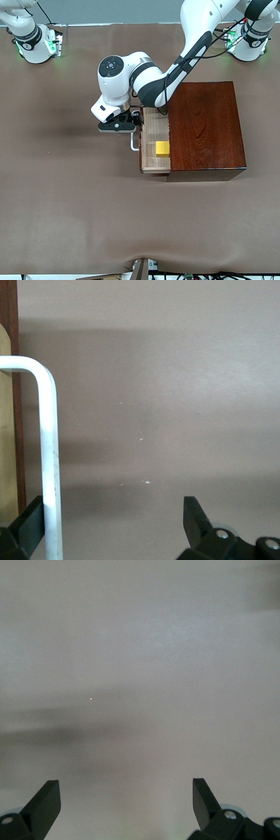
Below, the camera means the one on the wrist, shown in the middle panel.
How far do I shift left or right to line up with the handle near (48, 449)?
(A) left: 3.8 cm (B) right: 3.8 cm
(A)
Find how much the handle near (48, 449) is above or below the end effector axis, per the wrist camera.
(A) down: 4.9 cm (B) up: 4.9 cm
(B)
